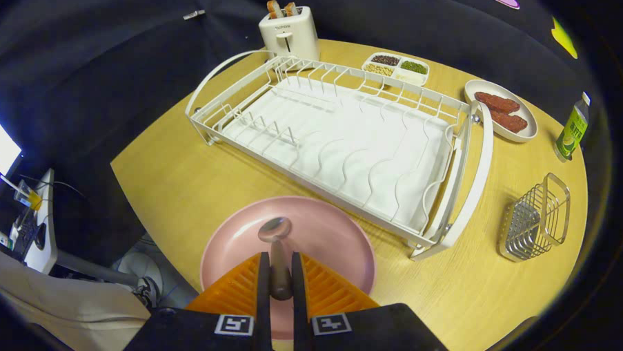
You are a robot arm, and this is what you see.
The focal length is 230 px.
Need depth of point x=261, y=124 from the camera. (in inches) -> 15
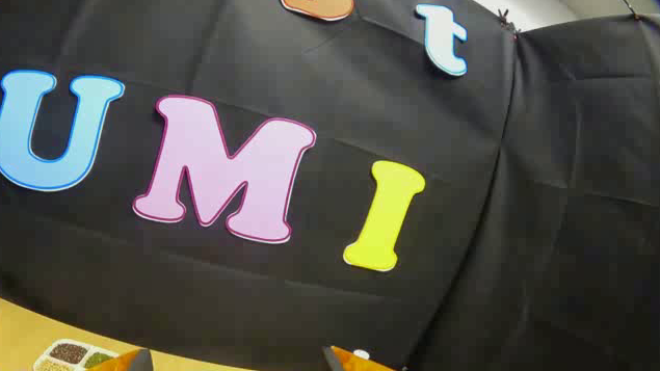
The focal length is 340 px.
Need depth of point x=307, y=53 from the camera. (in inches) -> 30
